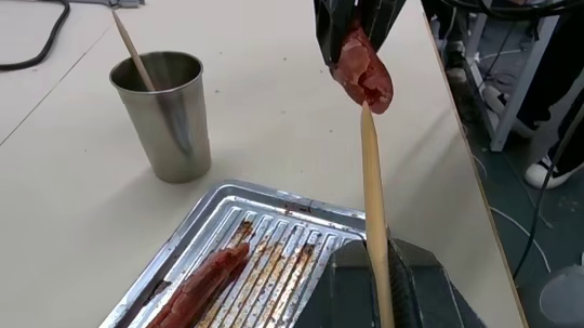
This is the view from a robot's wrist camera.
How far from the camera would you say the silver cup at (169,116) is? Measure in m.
About 0.302 m.

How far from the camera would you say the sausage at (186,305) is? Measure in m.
About 0.248 m.

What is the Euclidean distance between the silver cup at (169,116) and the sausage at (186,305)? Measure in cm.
Best guess: 13.9 cm.

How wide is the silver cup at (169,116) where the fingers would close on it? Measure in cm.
Around 5.1 cm, I'd say.

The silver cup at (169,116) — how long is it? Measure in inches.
I'd put the silver cup at (169,116) at 3.9 in.

